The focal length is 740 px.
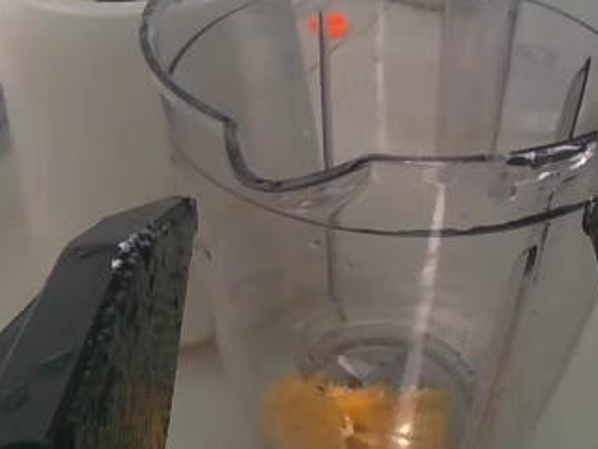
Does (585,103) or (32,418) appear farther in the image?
(585,103)

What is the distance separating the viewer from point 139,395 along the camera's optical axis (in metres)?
0.077

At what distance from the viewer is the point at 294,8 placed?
0.231 metres

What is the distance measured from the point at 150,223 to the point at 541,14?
0.167 meters

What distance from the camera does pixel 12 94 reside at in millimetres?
275

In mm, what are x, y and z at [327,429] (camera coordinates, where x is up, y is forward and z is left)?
(-62, 228, -9)

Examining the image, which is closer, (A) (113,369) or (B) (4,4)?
(A) (113,369)

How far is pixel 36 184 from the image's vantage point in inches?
11.60

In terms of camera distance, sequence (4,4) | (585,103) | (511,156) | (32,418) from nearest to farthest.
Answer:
(32,418), (511,156), (585,103), (4,4)

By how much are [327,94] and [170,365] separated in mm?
177

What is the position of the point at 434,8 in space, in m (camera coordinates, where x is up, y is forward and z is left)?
(0.070, 0.233, -0.044)

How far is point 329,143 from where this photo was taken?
268mm

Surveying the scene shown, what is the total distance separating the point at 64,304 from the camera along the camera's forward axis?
0.231 feet

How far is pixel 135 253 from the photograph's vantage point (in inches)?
3.07

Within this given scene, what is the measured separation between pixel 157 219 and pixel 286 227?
56mm

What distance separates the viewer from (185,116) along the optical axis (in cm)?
14.2

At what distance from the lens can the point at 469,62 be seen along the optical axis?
0.777ft

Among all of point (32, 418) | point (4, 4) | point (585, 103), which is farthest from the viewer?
point (4, 4)

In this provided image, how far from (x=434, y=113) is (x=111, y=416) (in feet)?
0.672

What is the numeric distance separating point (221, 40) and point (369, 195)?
4.05 inches

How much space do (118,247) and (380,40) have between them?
0.601ft

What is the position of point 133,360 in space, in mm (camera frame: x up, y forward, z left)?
(-13, 75, 17)
